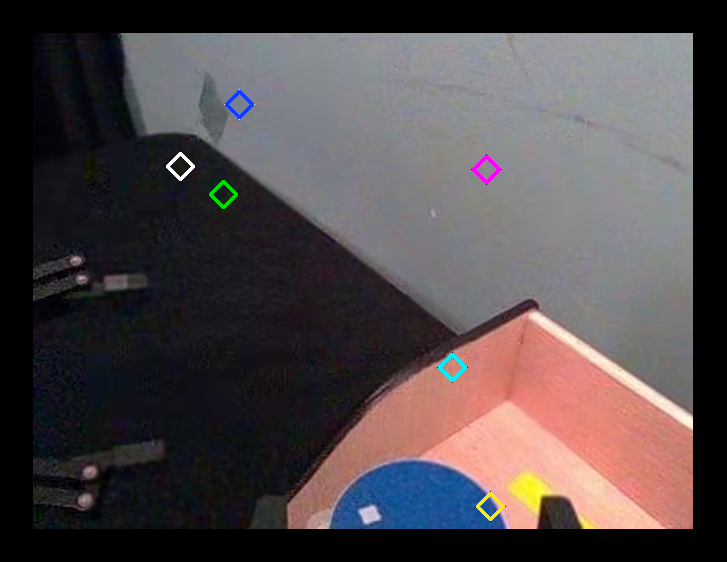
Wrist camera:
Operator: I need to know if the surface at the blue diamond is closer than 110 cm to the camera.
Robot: yes
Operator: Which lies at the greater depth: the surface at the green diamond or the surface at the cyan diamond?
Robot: the surface at the green diamond
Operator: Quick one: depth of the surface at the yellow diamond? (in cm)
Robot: roughly 18.0 cm
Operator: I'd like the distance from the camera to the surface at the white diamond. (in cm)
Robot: roughly 66.7 cm
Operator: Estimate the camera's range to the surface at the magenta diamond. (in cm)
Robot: roughly 38.3 cm
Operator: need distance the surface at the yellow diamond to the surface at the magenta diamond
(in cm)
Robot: roughly 24.7 cm
